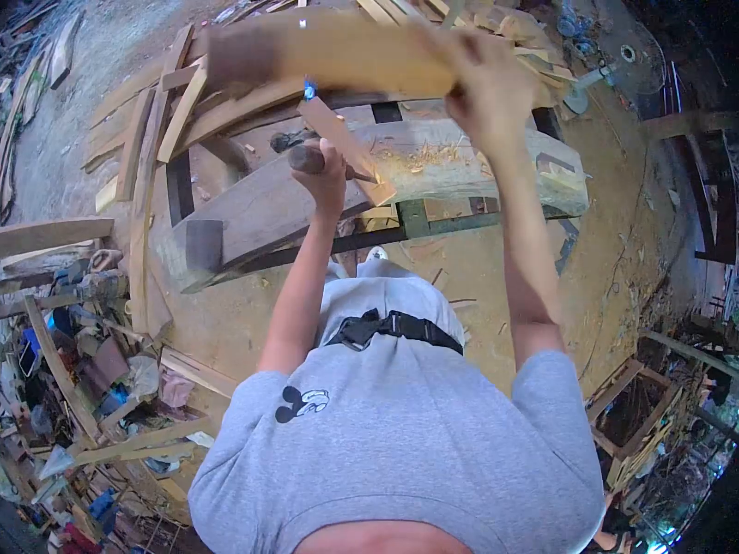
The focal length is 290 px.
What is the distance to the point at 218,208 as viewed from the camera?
49.7 cm

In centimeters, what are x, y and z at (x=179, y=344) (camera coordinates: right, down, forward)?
(-93.9, 33.2, 115.1)

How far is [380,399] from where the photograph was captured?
0.23m

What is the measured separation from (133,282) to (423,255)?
1.16m

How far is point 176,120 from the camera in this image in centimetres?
47.6

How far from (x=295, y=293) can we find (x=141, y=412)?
55.12 inches

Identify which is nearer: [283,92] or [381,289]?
[381,289]

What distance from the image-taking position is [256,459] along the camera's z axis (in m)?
0.17

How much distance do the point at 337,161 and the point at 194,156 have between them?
4.064 feet

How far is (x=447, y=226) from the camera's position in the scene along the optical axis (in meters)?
0.65

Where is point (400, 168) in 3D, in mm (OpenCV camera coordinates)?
(63, -209, 521)

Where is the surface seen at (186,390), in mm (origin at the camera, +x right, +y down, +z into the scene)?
(-947, 592, 1168)

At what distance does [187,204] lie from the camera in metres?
0.59

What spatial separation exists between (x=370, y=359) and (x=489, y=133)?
9.75 inches

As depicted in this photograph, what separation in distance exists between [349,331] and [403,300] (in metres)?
0.10

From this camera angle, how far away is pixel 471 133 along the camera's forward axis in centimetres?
21.5

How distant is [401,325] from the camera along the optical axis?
1.171 ft

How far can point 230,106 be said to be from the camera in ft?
1.70

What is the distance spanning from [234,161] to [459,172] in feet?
3.56
